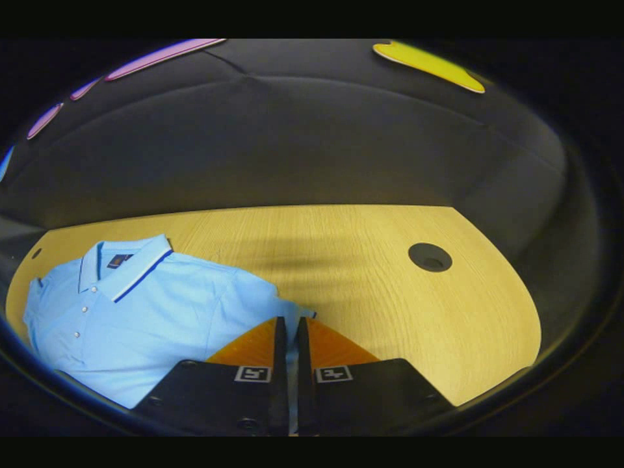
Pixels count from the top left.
**Question:** i need the depth for the wooden table at (393,305)
In centimetres, please.
**Answer:** 15.6

**Question:** Of the two, the surface at (171,206) and the surface at (246,234), which is closest to the camera?
**Answer:** surface at (246,234)

**Question:** In this picture, how far from the camera is the surface at (211,247)? In centimetres, please.
**Answer:** 21.8

**Question:** Which is closer: the surface at (266,155), the surface at (318,207)?
**Answer:** surface at (266,155)

**Question:** How far does the camera sit from the surface at (258,227)? In centimetres, please.
**Answer:** 25.3

**Question:** The surface at (417,262): less than 28 cm from camera?
**Answer:** yes

**Question:** Measure the surface at (417,262) to the wooden table at (393,305), straight line. In centimetres, please.
**Answer:** 7.8

